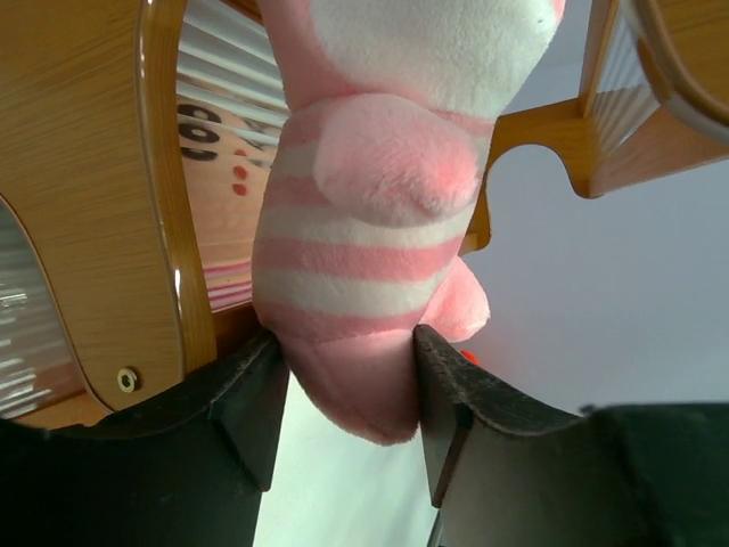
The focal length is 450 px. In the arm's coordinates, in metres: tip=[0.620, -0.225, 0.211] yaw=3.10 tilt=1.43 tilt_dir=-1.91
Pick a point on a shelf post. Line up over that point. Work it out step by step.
Shelf post: at (171, 228)
Going straight down, the gripper lands at: (41, 366)
Error right in the image ≈ -0.065 m (as if seen from straight overhead; perspective puts the point's pixel right of the landing spot)
Error up in the image ≈ 0.010 m
Image right, in the arm's axes = (cos(yaw), sin(yaw)) = (cos(3.10), sin(3.10)) = (-0.999, 0.042)
Image up, in the arm's axes = (-sin(yaw), cos(yaw)) = (-0.042, -0.999)
Move = error right × image right + error up × image up = -0.065 × (-0.999, 0.042) + 0.010 × (-0.042, -0.999) = (0.065, -0.013) m
New position = tip + move = (0.620, -0.225) + (0.065, -0.013) = (0.685, -0.238) m
Length of the move = √(0.065² + (-0.013)²) = 0.066 m
Lined up to begin with (within 0.02 m)? 0.066 ≥ 0.02, so no
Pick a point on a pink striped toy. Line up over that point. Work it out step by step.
Pink striped toy: at (376, 228)
Going straight down, the gripper lands at: (41, 366)
Error right in the image ≈ -0.043 m (as if seen from straight overhead; perspective puts the point's pixel right of the landing spot)
Error up in the image ≈ 0.010 m
Image right, in the arm's axes = (cos(yaw), sin(yaw)) = (cos(3.10), sin(3.10)) = (-0.999, 0.042)
Image up, in the arm's axes = (-sin(yaw), cos(yaw)) = (-0.042, -0.999)
Move = error right × image right + error up × image up = -0.043 × (-0.999, 0.042) + 0.010 × (-0.042, -0.999) = (0.043, -0.012) m
New position = tip + move = (0.620, -0.225) + (0.043, -0.012) = (0.663, -0.237) m
Length of the move = √(0.043² + (-0.012)²) = 0.045 m
Lined up to begin with (within 0.02 m)? 0.045 ≥ 0.02, so no
